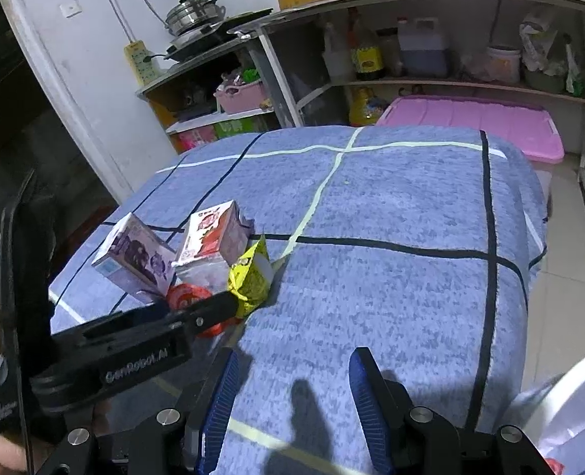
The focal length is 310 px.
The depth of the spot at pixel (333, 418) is 14.3 cm.
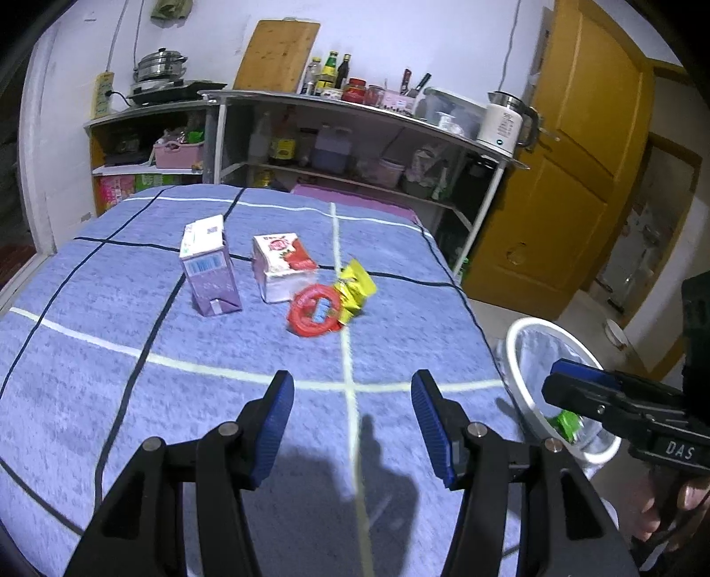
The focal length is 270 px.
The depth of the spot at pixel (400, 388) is 21.0 cm.
